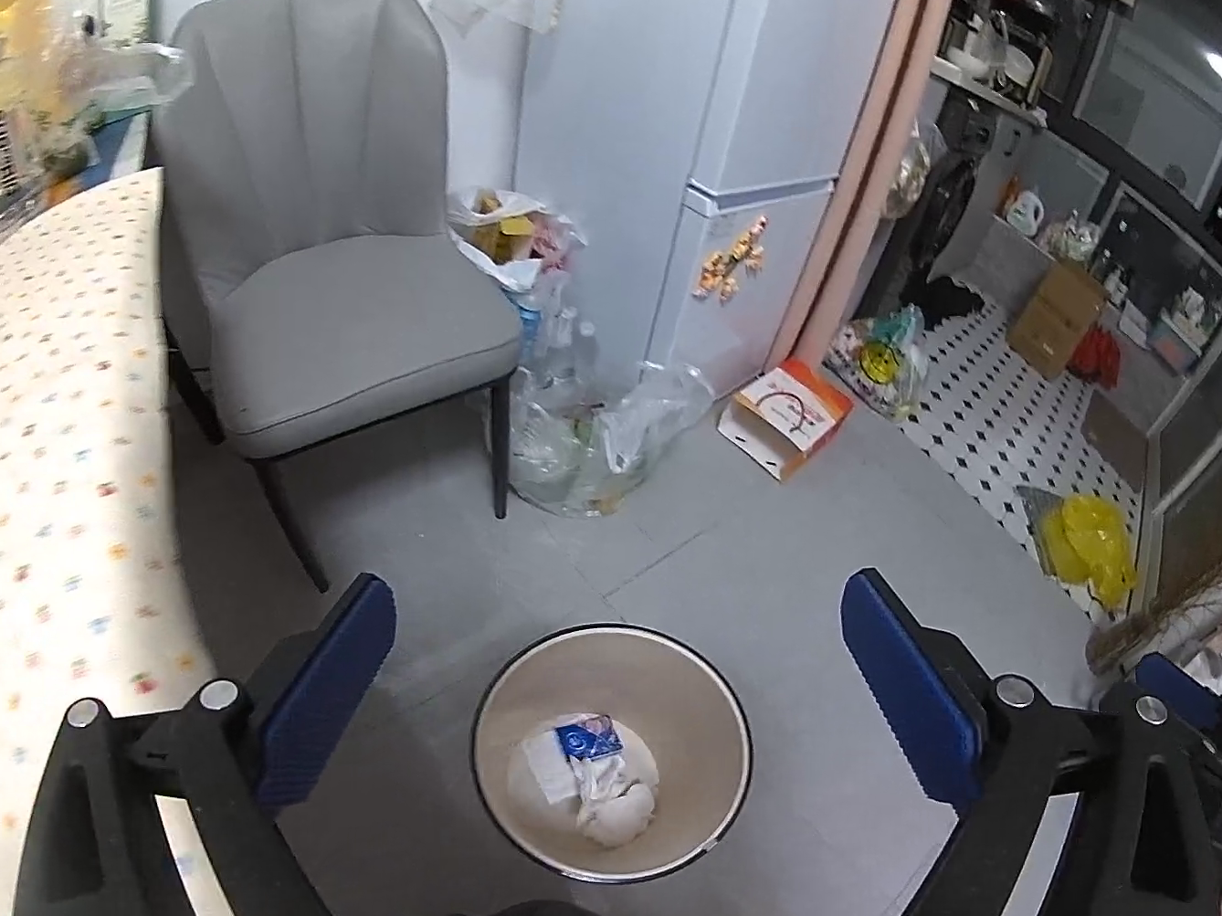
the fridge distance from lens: 73 cm
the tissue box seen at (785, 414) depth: 122 cm
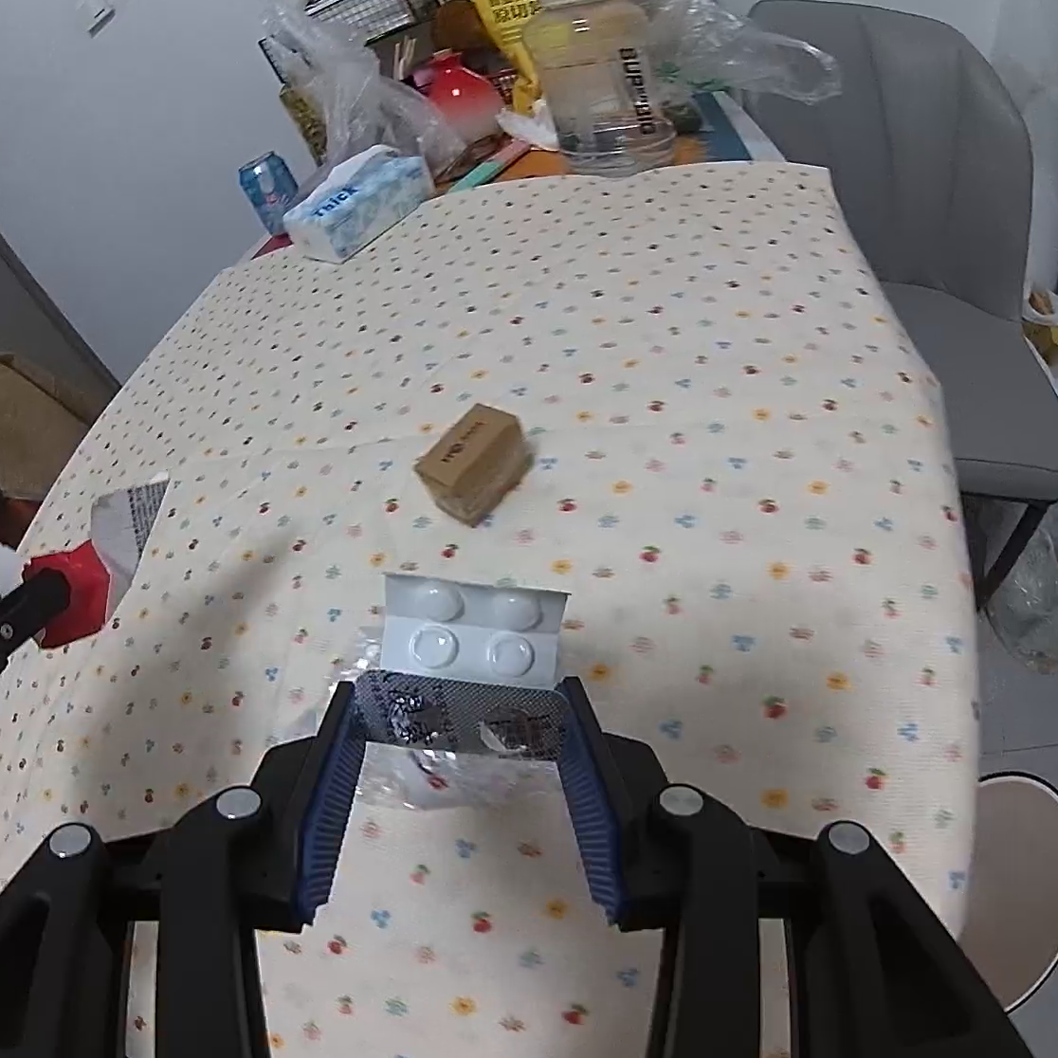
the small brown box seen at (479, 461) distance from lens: 25 cm
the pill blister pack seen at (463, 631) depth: 12 cm
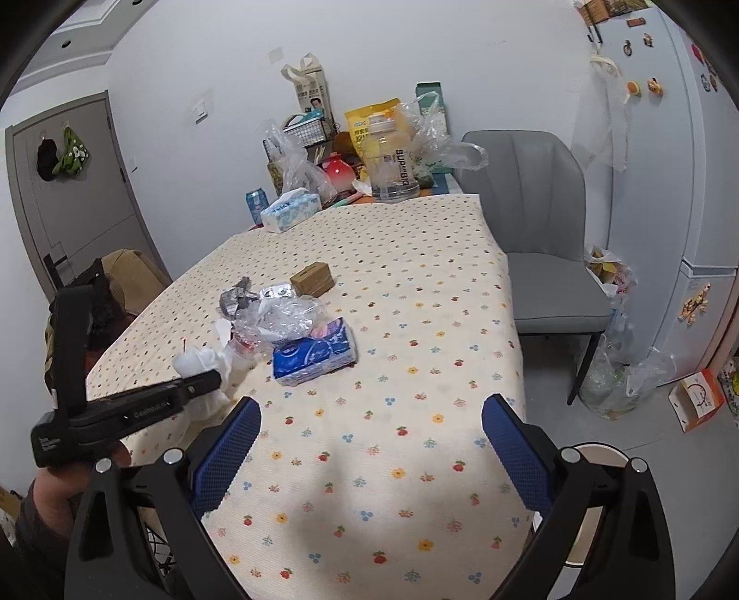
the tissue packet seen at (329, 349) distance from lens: 24 cm
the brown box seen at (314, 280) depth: 34 cm
